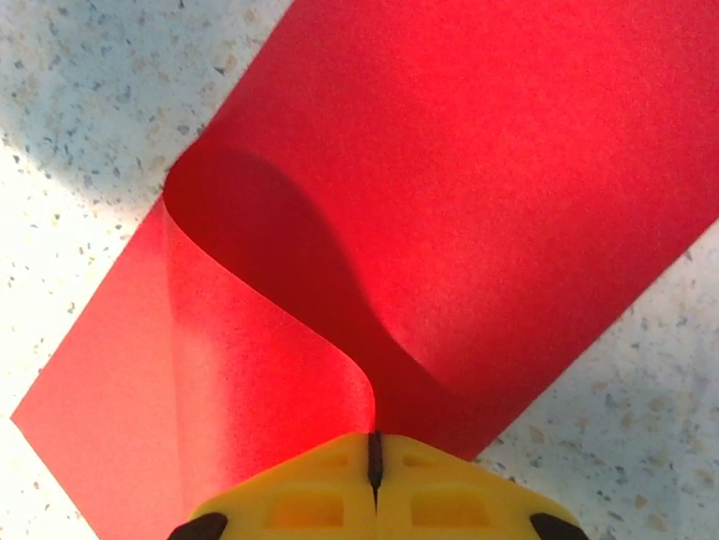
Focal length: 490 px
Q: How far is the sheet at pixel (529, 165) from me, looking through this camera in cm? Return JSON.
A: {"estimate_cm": 9}
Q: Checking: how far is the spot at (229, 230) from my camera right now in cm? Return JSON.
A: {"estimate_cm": 12}
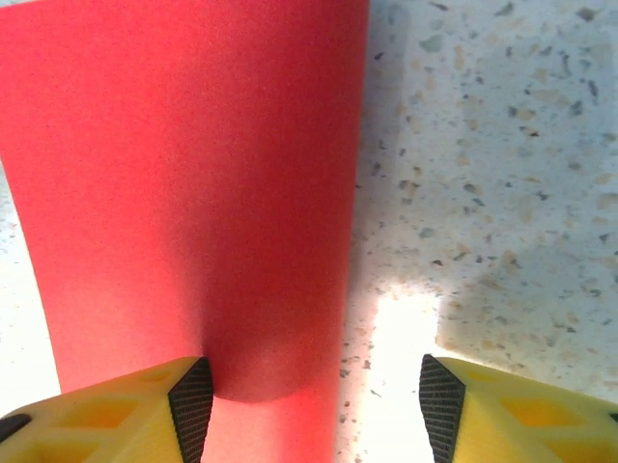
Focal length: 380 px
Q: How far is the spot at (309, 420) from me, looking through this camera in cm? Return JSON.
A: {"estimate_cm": 11}
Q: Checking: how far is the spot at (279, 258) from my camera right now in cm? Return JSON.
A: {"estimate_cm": 9}
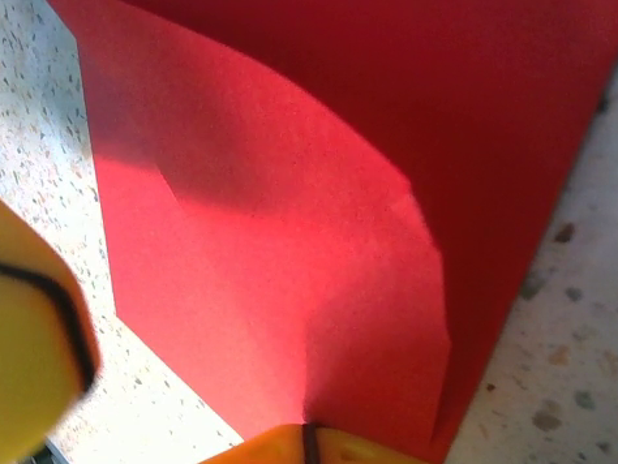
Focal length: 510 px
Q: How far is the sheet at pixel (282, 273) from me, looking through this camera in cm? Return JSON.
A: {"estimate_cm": 8}
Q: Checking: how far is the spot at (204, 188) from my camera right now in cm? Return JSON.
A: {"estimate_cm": 9}
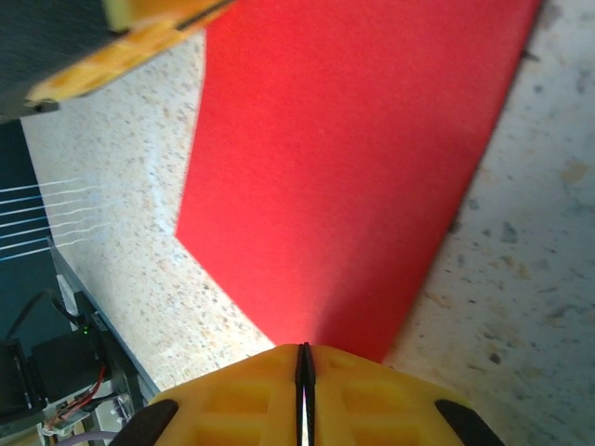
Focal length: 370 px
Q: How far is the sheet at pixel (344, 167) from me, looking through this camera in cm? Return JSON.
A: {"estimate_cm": 9}
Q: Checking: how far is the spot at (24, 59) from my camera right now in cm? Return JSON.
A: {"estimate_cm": 7}
